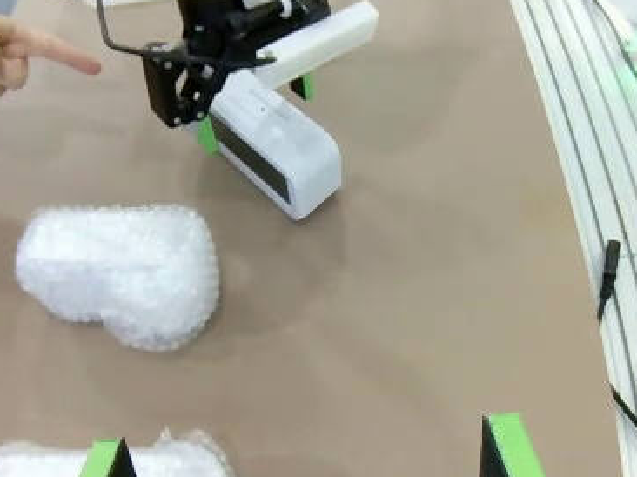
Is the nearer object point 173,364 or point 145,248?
point 145,248

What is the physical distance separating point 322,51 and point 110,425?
1.027ft

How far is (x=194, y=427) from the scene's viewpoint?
44.6 cm

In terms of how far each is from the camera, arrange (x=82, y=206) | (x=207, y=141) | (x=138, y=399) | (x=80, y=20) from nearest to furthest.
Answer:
(x=138, y=399) < (x=207, y=141) < (x=82, y=206) < (x=80, y=20)

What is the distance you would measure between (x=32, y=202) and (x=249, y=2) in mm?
332

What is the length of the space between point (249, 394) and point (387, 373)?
0.336 feet

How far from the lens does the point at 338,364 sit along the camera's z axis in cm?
46.2

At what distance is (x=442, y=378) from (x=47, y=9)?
626 mm

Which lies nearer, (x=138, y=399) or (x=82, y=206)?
(x=138, y=399)

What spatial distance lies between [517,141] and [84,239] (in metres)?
0.38

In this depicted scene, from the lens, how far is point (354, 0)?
25.69 inches

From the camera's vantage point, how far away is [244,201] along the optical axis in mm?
539

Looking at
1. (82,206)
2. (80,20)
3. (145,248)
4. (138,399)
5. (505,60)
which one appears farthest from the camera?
(80,20)

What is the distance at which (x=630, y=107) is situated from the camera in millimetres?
728

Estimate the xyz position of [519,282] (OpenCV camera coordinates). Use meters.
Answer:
(0.159, 0.034, 0.483)

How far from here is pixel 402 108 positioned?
574mm

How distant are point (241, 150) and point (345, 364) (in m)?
0.19

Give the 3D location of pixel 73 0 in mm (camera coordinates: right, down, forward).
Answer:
(-298, -295, 702)

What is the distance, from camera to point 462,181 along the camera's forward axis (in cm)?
53.2

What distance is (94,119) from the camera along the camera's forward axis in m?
0.60

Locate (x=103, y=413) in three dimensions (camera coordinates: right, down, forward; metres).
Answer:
(-0.165, 0.134, 0.455)

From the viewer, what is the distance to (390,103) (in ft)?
1.90

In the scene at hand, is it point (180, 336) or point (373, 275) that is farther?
point (373, 275)
